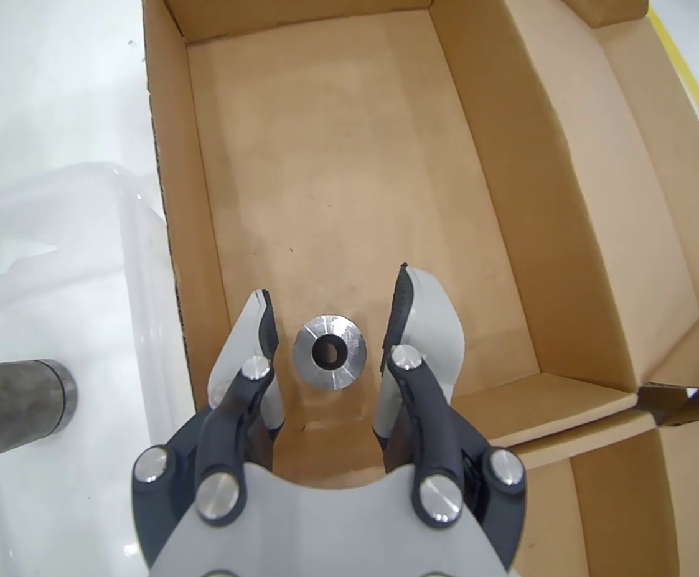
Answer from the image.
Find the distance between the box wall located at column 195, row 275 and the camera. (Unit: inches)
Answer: 6.1 inches
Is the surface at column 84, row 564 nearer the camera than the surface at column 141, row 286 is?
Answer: no
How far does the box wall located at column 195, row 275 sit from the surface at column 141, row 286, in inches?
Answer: 2.0 inches
